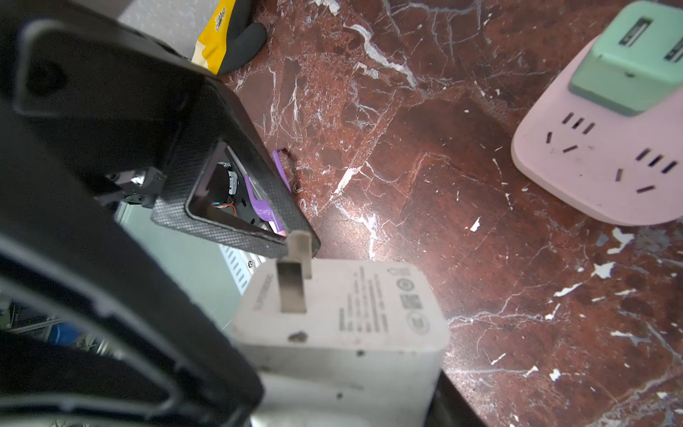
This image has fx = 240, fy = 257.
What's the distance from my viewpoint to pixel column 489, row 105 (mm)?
209
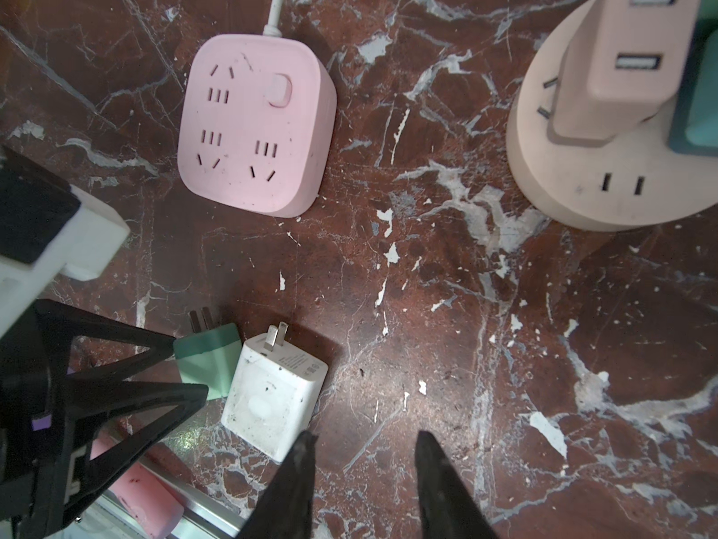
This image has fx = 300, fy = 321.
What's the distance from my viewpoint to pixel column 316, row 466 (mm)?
219
